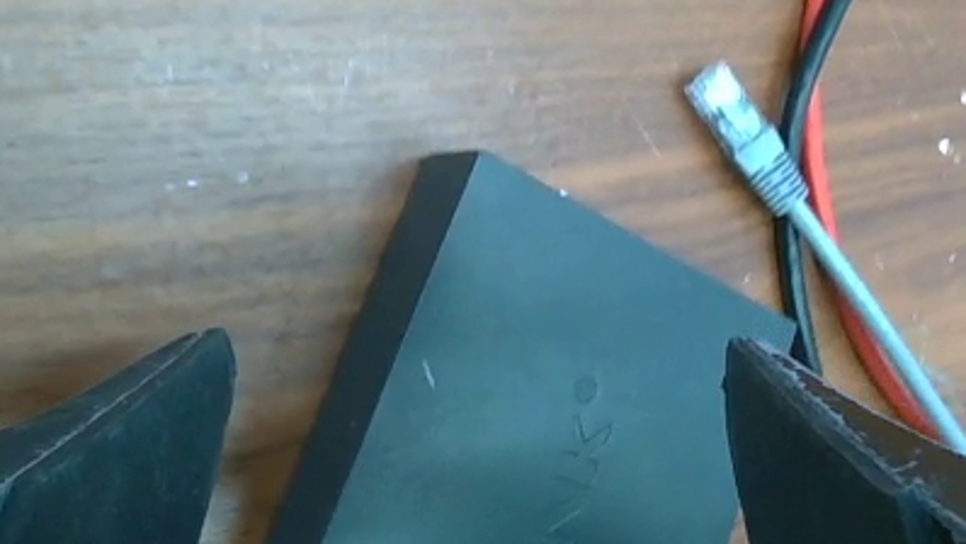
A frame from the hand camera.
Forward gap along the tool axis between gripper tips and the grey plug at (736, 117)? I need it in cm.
~9.7 centimetres

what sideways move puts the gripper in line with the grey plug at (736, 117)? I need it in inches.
2.5 inches to the right

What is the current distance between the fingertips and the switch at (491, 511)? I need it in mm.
~56 millimetres

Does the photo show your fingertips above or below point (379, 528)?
above

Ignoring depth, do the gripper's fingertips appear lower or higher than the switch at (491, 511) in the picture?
higher

